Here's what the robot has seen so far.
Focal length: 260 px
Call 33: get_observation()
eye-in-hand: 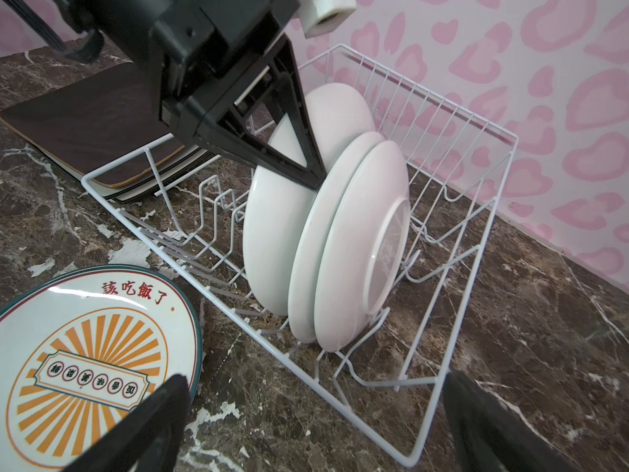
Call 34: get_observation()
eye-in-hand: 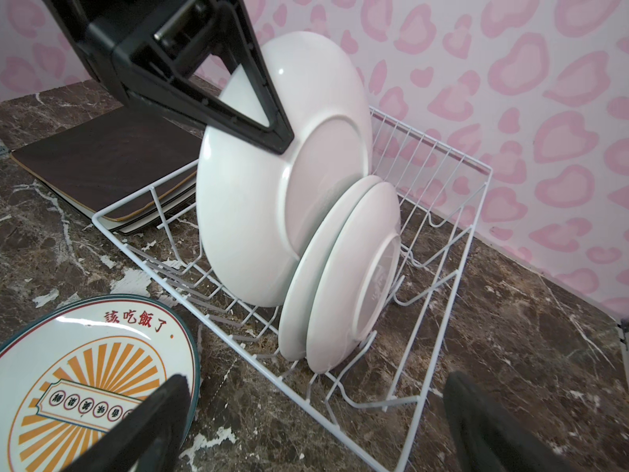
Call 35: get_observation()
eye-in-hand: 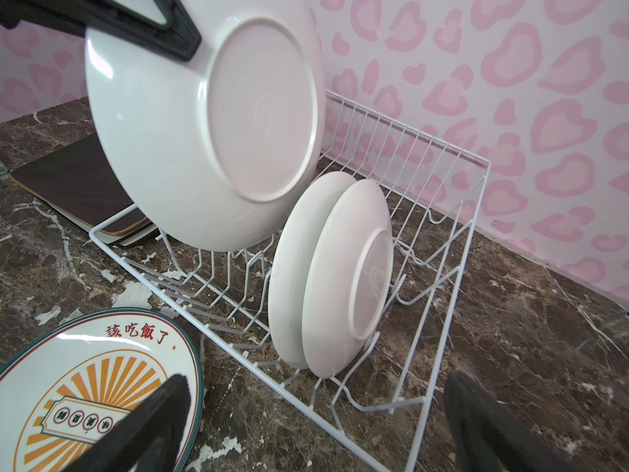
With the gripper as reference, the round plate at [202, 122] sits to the left.
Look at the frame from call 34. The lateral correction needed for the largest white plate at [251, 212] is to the left.
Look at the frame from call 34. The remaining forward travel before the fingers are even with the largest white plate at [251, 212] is 9cm.
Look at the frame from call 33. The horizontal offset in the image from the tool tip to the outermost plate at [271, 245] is 3cm left.
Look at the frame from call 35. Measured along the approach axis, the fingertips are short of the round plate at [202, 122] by 10cm.
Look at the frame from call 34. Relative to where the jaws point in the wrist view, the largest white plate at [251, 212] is 3cm up.
